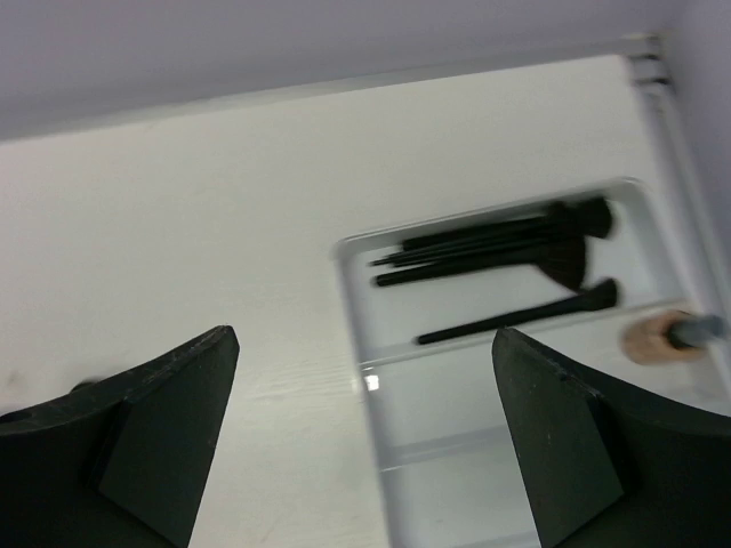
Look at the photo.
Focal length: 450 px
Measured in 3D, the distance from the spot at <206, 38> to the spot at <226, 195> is 14.9 centimeters.
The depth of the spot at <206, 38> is 42.2 centimeters.
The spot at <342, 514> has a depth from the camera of 35.3 centimeters.
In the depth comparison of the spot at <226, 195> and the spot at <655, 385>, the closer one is the spot at <655, 385>.
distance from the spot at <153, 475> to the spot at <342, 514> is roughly 30.1 centimeters
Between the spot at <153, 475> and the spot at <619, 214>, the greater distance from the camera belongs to the spot at <619, 214>.
